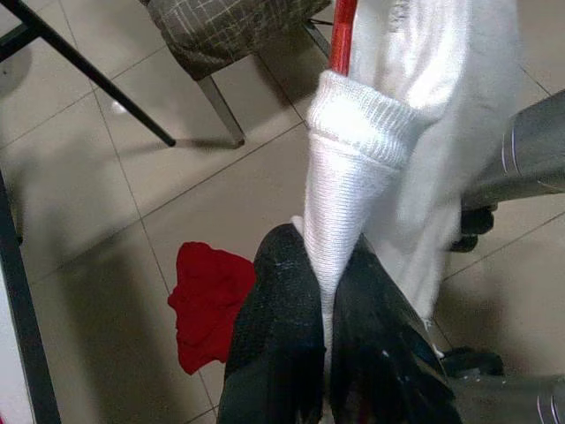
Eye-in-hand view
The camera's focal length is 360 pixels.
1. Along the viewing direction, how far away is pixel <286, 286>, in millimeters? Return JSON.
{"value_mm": 64}
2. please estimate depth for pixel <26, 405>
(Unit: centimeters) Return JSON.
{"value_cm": 20.6}
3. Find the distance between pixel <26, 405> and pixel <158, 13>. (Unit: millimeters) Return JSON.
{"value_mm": 693}
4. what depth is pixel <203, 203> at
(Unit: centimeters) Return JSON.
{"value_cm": 101.1}
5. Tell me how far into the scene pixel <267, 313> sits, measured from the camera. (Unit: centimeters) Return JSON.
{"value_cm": 6.2}
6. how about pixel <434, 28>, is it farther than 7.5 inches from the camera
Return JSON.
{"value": false}
